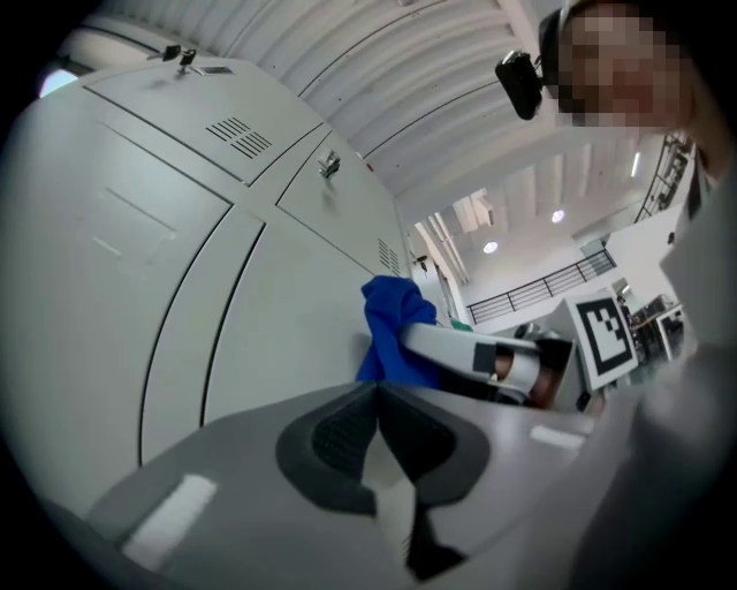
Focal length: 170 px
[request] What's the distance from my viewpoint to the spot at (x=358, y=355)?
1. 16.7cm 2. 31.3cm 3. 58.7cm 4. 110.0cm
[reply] 1.
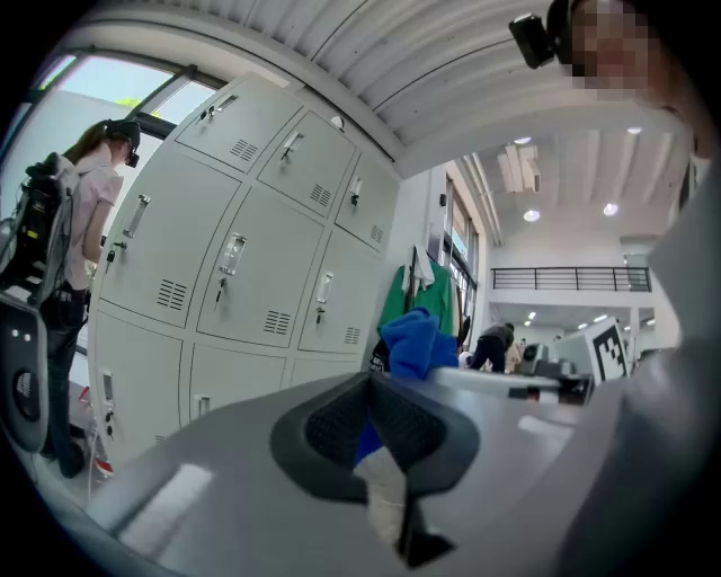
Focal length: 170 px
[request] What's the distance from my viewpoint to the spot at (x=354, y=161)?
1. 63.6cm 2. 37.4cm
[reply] 1.
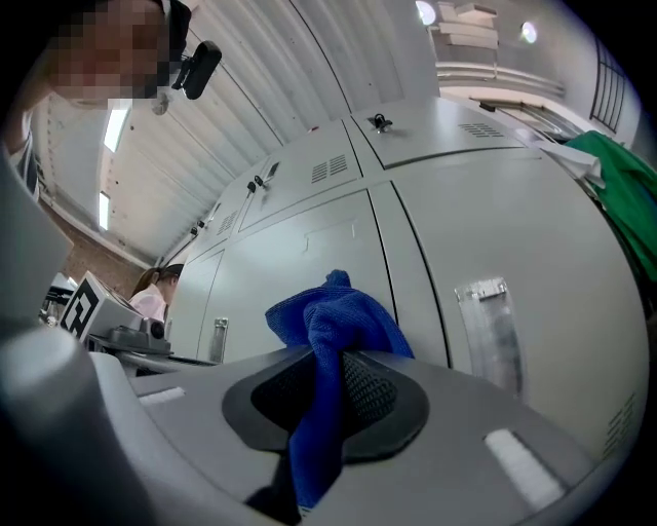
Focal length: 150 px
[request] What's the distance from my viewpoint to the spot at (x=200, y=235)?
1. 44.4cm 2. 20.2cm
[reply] 1.
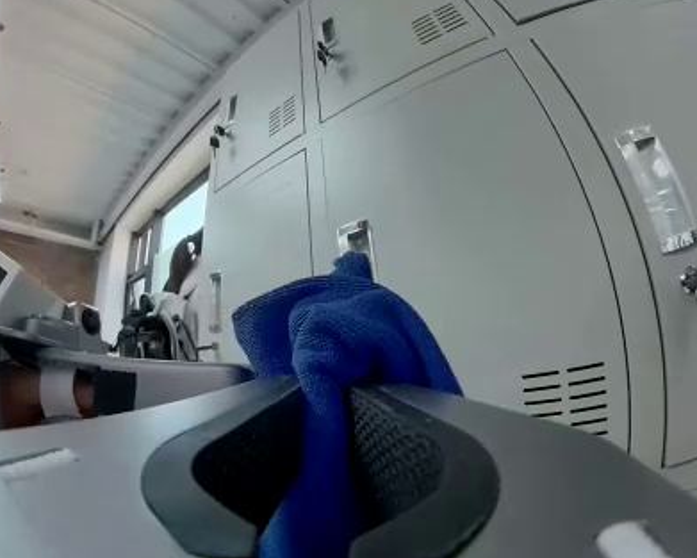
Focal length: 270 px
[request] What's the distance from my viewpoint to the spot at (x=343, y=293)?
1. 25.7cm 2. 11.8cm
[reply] 2.
